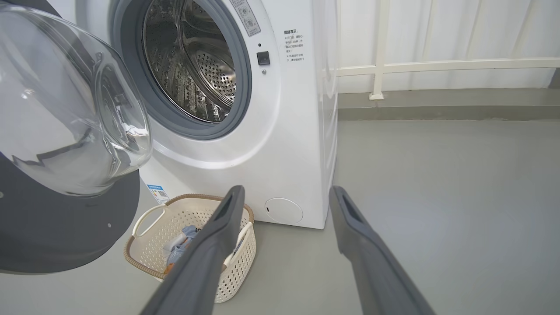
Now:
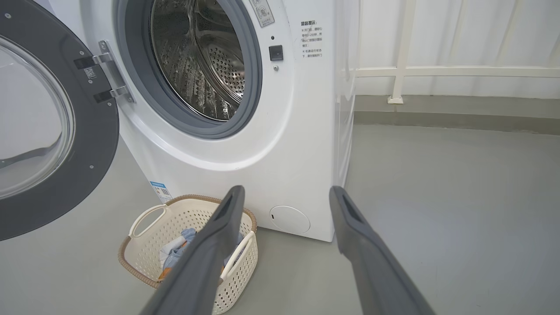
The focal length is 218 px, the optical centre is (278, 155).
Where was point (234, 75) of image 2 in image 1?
[223, 79]
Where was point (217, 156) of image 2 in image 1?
[212, 155]
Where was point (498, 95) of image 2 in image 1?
[471, 87]
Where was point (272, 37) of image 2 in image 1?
[259, 45]
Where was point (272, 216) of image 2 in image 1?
[267, 209]
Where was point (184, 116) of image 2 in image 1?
[178, 120]
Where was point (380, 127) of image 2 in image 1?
[364, 123]
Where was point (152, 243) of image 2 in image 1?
[154, 242]
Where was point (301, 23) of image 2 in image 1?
[284, 32]
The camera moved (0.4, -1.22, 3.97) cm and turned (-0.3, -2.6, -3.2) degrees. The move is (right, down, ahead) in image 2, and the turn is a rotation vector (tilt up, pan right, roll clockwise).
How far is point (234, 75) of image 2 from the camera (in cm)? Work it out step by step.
Same point in image 1: (223, 79)
Lens distortion: small
With the camera's turn undone = (223, 79) rotated by (0.3, 2.6, 3.2) degrees = (238, 76)
Parallax in x = 238 − 234 = 4 px, too small to triangulate
Depth by eye ≈ 70.0 cm
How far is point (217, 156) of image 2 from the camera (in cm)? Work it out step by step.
Same point in image 1: (212, 155)
Lens distortion: small
With the camera's turn undone = (212, 155) rotated by (0.3, 2.6, 3.2) degrees = (223, 151)
Parallax in x = 223 − 217 = 6 px, too small to triangulate
Depth by eye ≈ 51.7 cm
